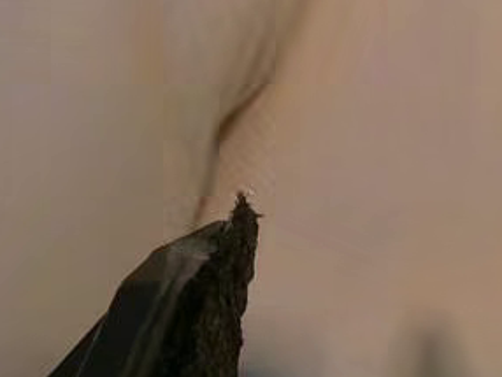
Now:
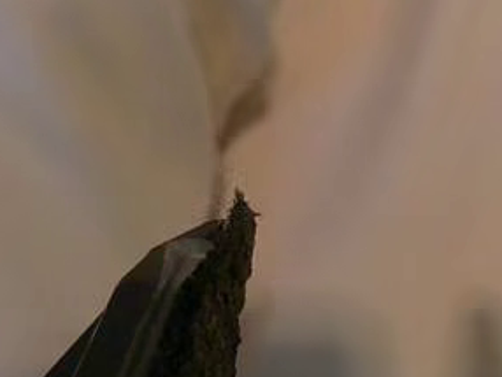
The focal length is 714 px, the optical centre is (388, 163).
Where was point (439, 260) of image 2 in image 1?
[284, 232]
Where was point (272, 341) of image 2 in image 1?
hidden
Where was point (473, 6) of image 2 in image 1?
[332, 11]
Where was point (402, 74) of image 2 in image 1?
[264, 69]
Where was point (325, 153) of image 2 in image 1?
[189, 136]
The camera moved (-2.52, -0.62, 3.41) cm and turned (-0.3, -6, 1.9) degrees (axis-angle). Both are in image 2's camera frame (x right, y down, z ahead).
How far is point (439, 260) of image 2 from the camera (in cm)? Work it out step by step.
Match in image 1: (284, 232)
Lens distortion: small
With the camera's turn undone = (284, 232) rotated by (0.3, 6, -1.9) degrees = (362, 230)
Parallax in x = 362 - 439 = -77 px
Pixels from centre = 362 - 388 = -26 px
Depth = (focal length · move right - pixels from centre · move ahead) / parallax = (714 · (-2.52) - (-26) · 3.41) / (-77) = (-1799.28 - (-88.66)) / (-77) = -1710.62 / (-77) = 22.2 cm
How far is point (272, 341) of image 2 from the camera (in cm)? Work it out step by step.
Match in image 1: hidden, so can't triangulate
Estimated depth ≈ 21.2 cm
